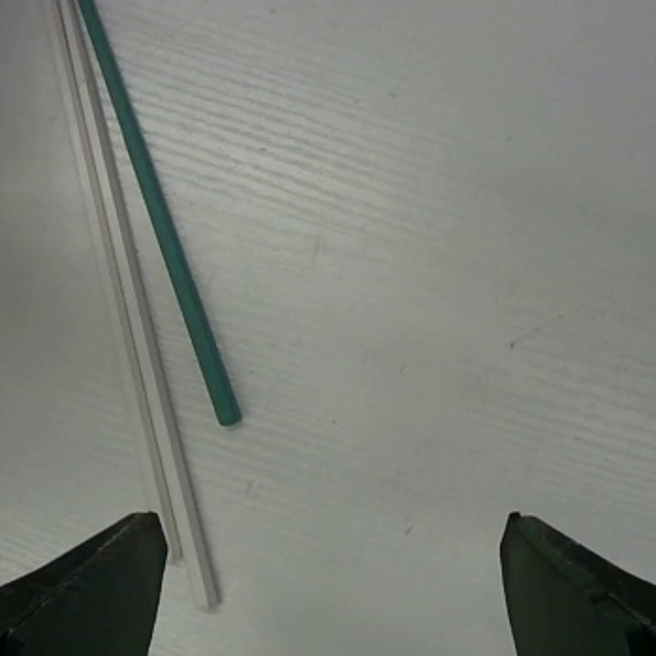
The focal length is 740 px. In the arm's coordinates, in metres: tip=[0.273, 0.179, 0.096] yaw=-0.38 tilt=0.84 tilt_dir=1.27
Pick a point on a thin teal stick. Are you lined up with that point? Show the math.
Thin teal stick: pixel (215, 374)
Spot straight below the gripper: (360, 486)
Gap right in the picture ≈ -0.047 m
Gap up in the picture ≈ 0.037 m
Picture right, in the arm's axes = (cos(yaw), sin(yaw)) = (cos(-0.38), sin(-0.38)) = (0.929, -0.371)
Picture up, in the arm's axes = (-sin(yaw), cos(yaw)) = (0.371, 0.929)
Move = gap right × picture right + gap up × picture up = -0.047 × (0.929, -0.371) + 0.037 × (0.371, 0.929) = (-0.030, 0.052) m
New position = tip + move = (0.273, 0.179) + (-0.030, 0.052) = (0.243, 0.231) m
Length of the move = √((-0.030)² + 0.052²) = 0.060 m
Lined up (within 0.02 m)? 0.060 ≥ 0.02, so no
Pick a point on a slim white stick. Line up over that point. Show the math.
Slim white stick: pixel (136, 303)
Spot straight below the gripper: (360, 486)
Gap right in the picture ≈ -0.075 m
Gap up in the picture ≈ 0.062 m
Picture right, in the arm's axes = (cos(yaw), sin(yaw)) = (cos(-0.38), sin(-0.38)) = (0.929, -0.371)
Picture up, in the arm's axes = (-sin(yaw), cos(yaw)) = (0.371, 0.929)
Move = gap right × picture right + gap up × picture up = -0.075 × (0.929, -0.371) + 0.062 × (0.371, 0.929) = (-0.047, 0.085) m
New position = tip + move = (0.273, 0.179) + (-0.047, 0.085) = (0.226, 0.264) m
Length of the move = √((-0.047)² + 0.085²) = 0.097 m
Lined up before moving (within 0.02 m)? 0.097 ≥ 0.02, so no
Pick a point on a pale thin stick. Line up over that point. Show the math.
Pale thin stick: pixel (68, 62)
Spot straight below the gripper: (360, 486)
Gap right in the picture ≈ -0.098 m
Gap up in the picture ≈ 0.144 m
Picture right, in the arm's axes = (cos(yaw), sin(yaw)) = (cos(-0.38), sin(-0.38)) = (0.929, -0.371)
Picture up, in the arm's axes = (-sin(yaw), cos(yaw)) = (0.371, 0.929)
Move = gap right × picture right + gap up × picture up = -0.098 × (0.929, -0.371) + 0.144 × (0.371, 0.929) = (-0.038, 0.170) m
New position = tip + move = (0.273, 0.179) + (-0.038, 0.170) = (0.235, 0.349) m
Length of the move = √((-0.038)² + 0.170²) = 0.174 m
Lined up before moving (within 0.02 m)? 0.174 ≥ 0.02, so no
